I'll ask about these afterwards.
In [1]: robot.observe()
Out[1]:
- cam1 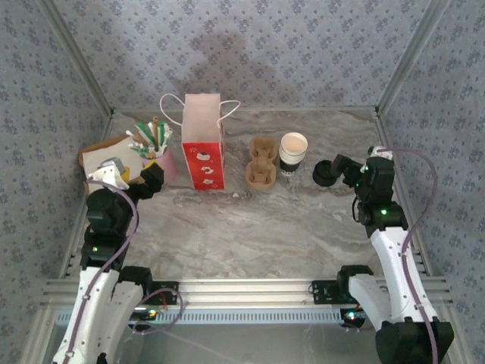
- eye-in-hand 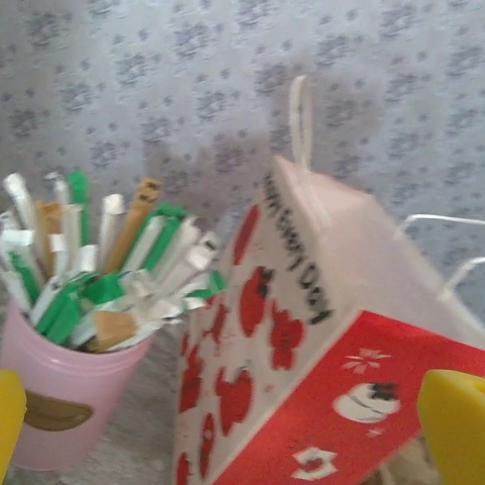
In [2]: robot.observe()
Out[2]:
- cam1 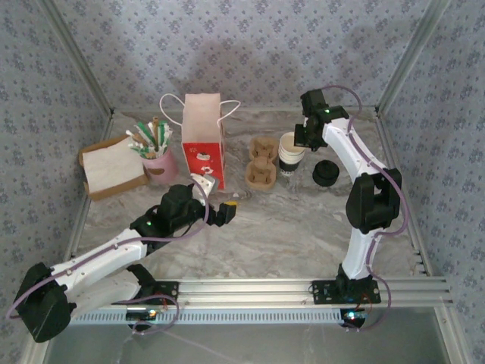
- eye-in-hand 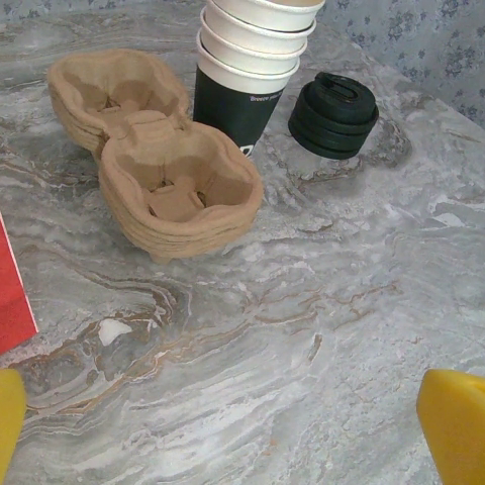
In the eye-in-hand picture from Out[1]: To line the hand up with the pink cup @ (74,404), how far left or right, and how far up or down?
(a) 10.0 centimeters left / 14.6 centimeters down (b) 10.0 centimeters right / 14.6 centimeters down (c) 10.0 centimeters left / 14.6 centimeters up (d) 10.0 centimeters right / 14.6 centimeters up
a
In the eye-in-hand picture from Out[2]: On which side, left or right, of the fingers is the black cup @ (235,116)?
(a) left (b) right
b
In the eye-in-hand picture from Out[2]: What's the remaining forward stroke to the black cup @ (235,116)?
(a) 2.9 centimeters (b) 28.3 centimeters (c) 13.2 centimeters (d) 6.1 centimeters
b
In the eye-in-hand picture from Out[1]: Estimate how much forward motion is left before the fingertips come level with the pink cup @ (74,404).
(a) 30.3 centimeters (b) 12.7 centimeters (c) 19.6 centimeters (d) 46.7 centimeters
b
